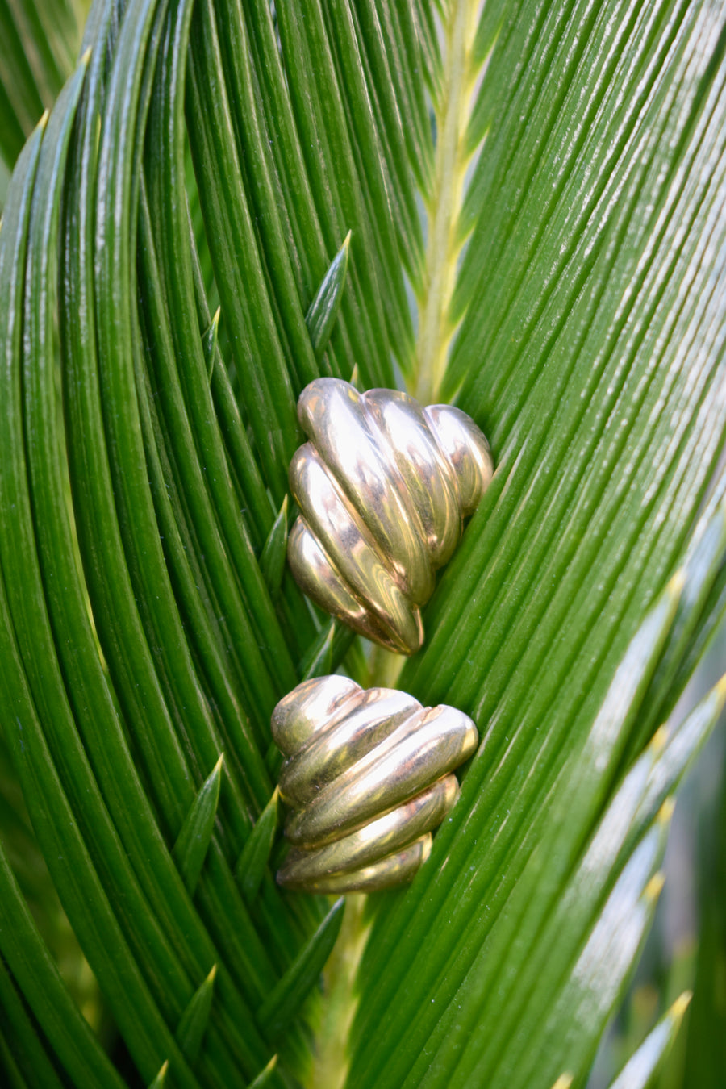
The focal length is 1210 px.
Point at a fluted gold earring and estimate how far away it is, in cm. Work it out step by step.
Pixel: (381, 504)
Opposite edges: (370, 637), (390, 391)
Size in pixels = √((390 - 370)² + (637 - 391)²) = 247 px
Actual size ≈ 2.6 cm
Depth = focal length · actual size / size in pixels = 1210 · 2.6 / 247 = 12.7 cm
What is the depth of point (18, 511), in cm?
11.7
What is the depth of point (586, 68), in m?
0.127
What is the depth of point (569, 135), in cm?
12.7
